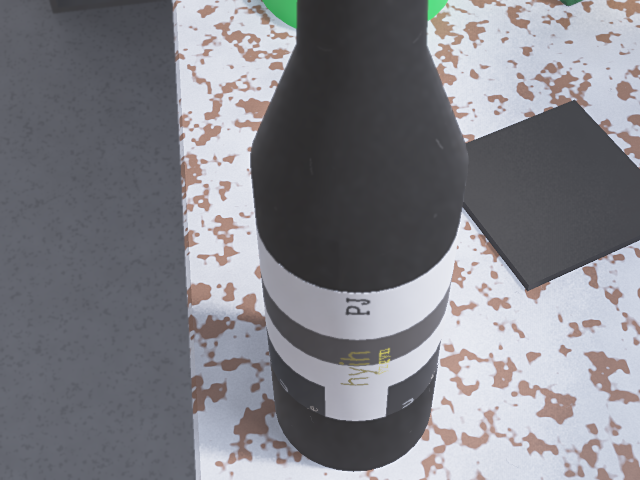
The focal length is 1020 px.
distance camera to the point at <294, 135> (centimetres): 25.2
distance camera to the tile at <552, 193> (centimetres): 44.3
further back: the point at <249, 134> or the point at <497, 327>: point at <249, 134>
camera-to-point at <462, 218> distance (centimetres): 44.1
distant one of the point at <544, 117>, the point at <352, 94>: point at <544, 117>
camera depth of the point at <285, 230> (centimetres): 26.9
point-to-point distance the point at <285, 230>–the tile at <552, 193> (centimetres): 20.7
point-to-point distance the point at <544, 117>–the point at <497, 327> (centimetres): 11.7
